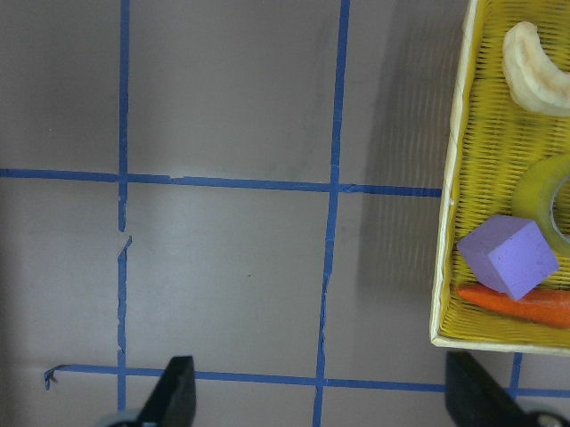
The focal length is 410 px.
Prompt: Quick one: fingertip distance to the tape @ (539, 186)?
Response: 14.8 in

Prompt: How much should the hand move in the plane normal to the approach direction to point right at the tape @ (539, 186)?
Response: right 9.7 in, up 2.3 in

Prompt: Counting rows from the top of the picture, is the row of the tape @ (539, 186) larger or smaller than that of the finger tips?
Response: smaller

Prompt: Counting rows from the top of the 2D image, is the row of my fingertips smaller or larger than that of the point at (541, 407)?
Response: smaller

